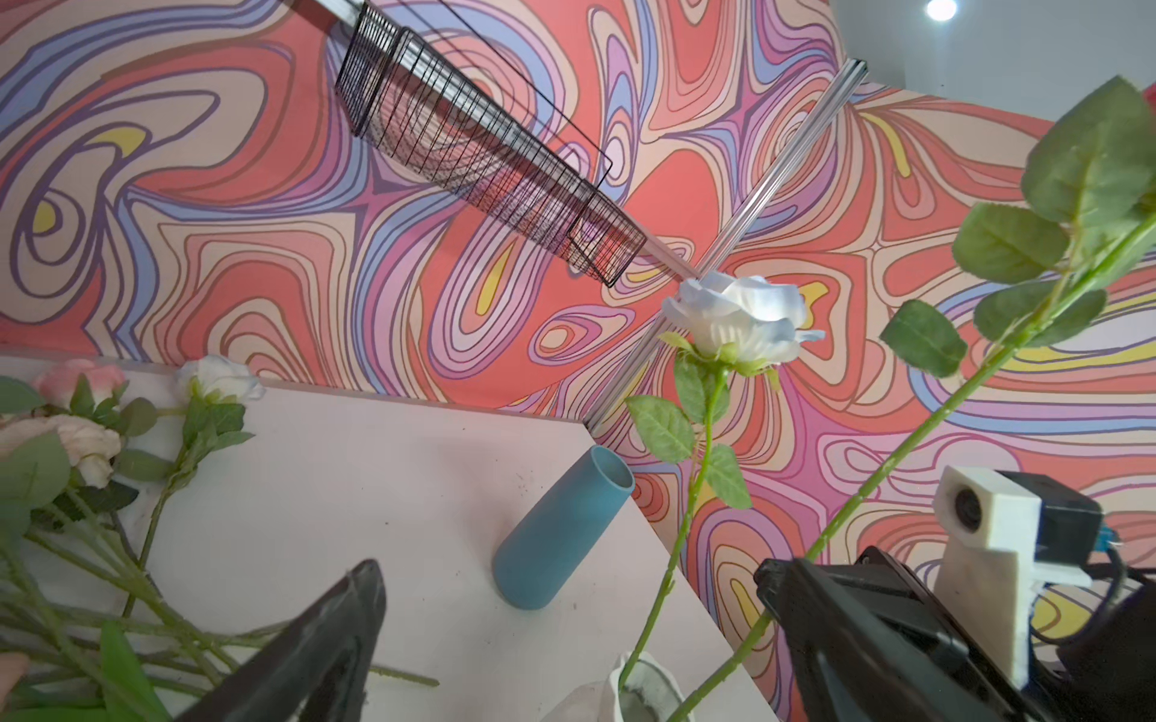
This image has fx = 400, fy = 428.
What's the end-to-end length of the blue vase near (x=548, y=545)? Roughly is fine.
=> 23 centimetres
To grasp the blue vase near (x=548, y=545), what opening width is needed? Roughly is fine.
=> 9 centimetres
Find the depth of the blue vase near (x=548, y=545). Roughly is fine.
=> 50 centimetres
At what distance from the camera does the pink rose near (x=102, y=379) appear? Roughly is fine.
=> 40 centimetres
